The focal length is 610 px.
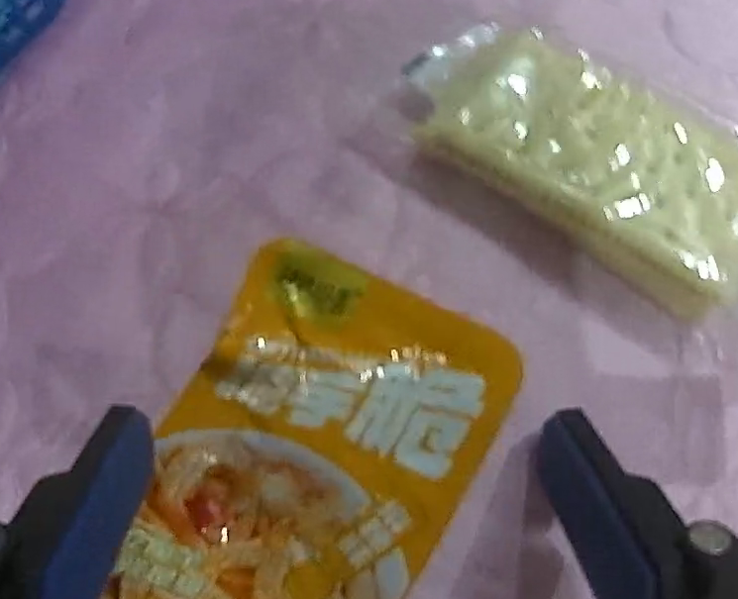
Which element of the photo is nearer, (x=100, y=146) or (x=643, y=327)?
(x=643, y=327)

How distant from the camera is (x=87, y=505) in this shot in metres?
0.082

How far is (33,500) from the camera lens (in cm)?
8.1

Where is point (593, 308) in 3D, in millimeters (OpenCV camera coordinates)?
(49, 2, 126)

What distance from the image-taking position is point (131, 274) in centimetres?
13.7

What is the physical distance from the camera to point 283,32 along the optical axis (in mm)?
157

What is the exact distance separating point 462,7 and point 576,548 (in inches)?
5.47

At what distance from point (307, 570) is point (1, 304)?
0.101 metres

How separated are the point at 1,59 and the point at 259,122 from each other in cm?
9.9

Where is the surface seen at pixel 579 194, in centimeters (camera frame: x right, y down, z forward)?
(4.5, -2.2, 12.3)

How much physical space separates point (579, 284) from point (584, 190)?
0.067 feet

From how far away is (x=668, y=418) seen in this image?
11.8 centimetres

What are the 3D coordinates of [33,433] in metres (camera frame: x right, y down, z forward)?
(-0.079, 0.033, 0.126)

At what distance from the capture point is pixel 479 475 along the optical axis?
4.64 inches

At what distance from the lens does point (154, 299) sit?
13.5 cm

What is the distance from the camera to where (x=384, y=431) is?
0.118 metres

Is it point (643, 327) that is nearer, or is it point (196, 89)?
point (643, 327)

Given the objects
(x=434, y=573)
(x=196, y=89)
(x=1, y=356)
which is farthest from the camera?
(x=196, y=89)

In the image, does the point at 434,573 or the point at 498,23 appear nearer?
the point at 434,573

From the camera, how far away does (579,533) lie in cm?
9.5

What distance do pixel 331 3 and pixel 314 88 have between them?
0.032m

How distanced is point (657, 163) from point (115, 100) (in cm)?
14.3

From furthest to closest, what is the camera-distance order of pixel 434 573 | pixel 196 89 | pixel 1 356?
pixel 196 89 > pixel 1 356 > pixel 434 573
